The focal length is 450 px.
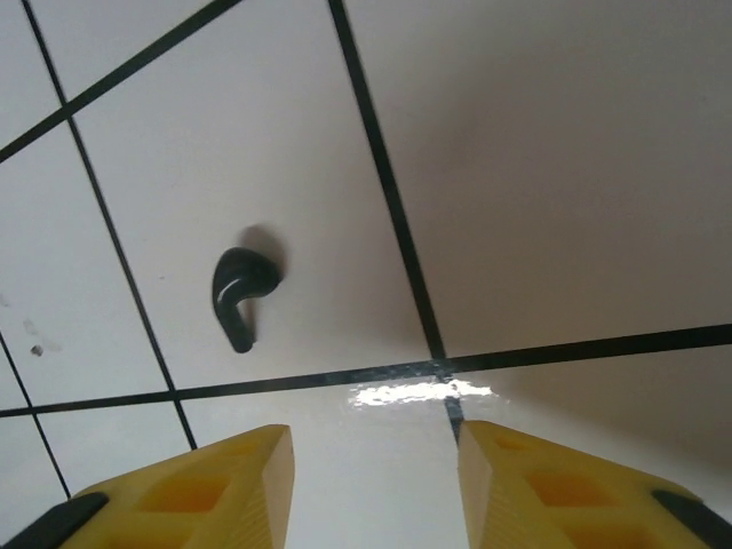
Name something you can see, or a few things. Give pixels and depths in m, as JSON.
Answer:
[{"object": "black earbud", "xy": [240, 295], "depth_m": 0.119}]

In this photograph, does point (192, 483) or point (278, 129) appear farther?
point (278, 129)

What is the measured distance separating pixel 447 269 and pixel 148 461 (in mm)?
146

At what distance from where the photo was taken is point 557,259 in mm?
92

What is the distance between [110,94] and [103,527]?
12.4 cm

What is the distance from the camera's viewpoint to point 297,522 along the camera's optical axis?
0.15 metres

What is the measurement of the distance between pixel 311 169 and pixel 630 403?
0.09 metres

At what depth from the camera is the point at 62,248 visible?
0.16 metres

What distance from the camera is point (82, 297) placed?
166mm

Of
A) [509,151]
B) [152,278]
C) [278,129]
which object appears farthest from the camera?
[152,278]

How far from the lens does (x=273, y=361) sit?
13.3 centimetres

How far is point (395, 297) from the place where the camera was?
11.0 cm

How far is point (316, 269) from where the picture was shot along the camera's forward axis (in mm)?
118

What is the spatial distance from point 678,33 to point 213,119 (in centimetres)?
10.4

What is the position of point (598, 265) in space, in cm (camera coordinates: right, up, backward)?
(4.6, 0.3, -8.9)

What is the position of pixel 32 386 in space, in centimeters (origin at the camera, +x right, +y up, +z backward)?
(-14.8, -4.7, -19.9)

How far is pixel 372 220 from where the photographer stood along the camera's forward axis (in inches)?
4.25
